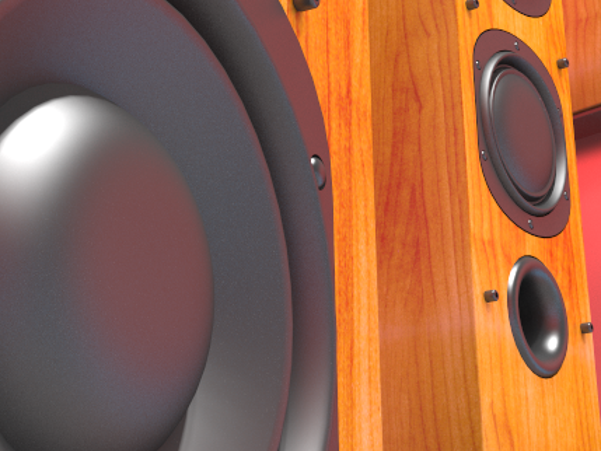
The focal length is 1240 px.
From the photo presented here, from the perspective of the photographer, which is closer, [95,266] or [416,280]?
[95,266]

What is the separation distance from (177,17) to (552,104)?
76 centimetres

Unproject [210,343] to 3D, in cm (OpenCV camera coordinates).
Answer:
(-3, 4, 44)

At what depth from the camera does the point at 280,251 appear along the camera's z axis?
0.46 meters

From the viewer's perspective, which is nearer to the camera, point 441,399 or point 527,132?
point 441,399

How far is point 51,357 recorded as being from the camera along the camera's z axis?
342 millimetres

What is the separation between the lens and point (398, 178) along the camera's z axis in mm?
1026

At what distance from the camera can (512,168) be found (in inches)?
41.2

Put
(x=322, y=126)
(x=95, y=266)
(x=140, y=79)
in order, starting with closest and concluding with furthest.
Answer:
1. (x=95, y=266)
2. (x=140, y=79)
3. (x=322, y=126)

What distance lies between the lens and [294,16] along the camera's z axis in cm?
51

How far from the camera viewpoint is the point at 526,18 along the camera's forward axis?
3.70 feet

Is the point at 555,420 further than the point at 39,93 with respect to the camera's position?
Yes

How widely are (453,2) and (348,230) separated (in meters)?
0.55

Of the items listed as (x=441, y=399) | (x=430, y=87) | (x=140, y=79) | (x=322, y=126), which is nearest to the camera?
(x=140, y=79)

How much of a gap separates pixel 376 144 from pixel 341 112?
1.70 feet

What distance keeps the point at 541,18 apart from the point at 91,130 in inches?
33.5

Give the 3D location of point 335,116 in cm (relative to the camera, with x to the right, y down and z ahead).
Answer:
(1, -5, 53)

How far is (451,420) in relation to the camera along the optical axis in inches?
37.4

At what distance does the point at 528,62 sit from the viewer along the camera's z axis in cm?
110

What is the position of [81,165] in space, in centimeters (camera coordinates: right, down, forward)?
(-6, -2, 36)

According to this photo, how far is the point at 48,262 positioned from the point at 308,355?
0.15 m

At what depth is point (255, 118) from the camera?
47 centimetres

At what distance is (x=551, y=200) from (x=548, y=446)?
22cm
